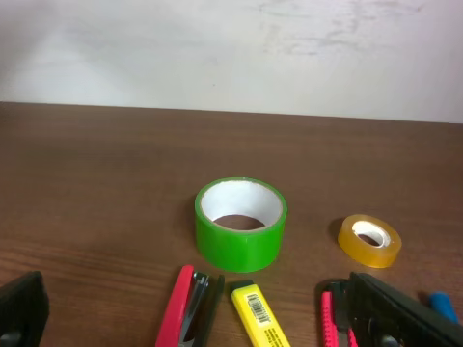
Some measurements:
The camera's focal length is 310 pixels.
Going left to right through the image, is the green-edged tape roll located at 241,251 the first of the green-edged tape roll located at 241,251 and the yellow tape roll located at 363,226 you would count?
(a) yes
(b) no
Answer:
(a)
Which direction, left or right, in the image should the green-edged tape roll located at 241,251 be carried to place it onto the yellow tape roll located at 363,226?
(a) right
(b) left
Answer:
(a)
